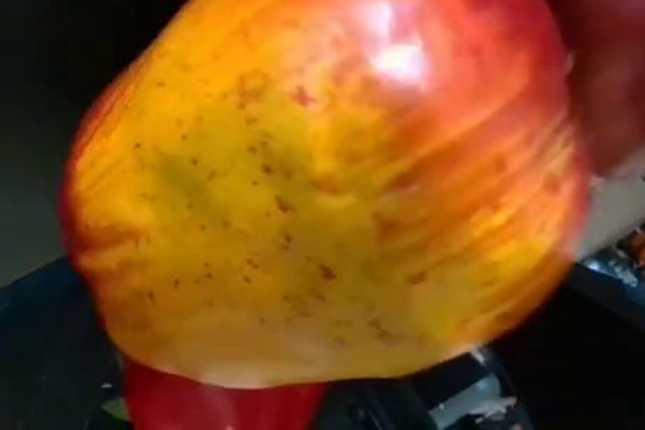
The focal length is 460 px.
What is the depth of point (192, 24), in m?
0.064
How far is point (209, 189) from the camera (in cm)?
6.4
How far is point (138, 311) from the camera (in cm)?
7.6
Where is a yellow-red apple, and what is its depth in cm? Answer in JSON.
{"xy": [326, 164], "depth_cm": 5.7}
